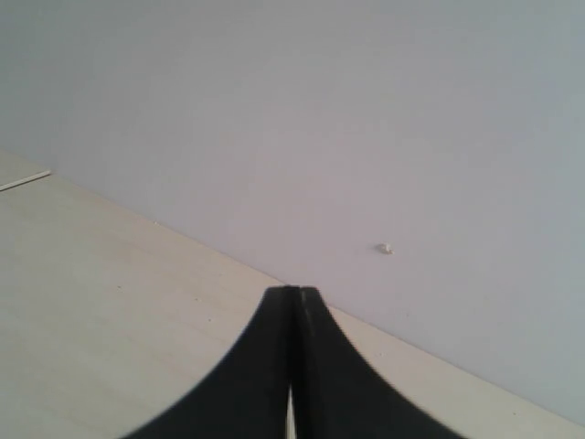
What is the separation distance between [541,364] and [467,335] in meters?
0.13

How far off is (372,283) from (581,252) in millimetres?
299

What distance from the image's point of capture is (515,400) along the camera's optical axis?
728 millimetres

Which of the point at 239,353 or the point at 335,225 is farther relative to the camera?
the point at 335,225

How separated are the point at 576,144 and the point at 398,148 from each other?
228 millimetres

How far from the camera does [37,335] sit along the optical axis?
1.361ft

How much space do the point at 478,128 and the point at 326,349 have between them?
593mm

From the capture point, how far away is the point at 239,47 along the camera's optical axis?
2.015 feet

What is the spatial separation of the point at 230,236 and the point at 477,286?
0.39m

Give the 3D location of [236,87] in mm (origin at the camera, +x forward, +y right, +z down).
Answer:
(634, -77, -157)

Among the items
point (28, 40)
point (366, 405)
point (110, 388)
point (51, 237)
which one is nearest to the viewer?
point (366, 405)

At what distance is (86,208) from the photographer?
0.68m

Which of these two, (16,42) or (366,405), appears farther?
(16,42)

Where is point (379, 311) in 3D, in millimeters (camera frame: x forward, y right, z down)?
(730, 144, 182)

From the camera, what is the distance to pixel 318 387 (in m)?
0.07

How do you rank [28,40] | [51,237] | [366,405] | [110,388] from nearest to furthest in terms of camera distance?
[366,405], [110,388], [51,237], [28,40]

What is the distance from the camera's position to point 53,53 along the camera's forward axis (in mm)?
654

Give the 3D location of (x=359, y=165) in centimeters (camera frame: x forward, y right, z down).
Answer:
(65.1, 9.9, -4.8)

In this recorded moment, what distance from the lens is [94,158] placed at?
70.5cm

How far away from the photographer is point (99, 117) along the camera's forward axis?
0.68m

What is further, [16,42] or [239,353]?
[16,42]

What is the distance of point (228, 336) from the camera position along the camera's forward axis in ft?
1.77

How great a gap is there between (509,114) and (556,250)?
21.4 centimetres
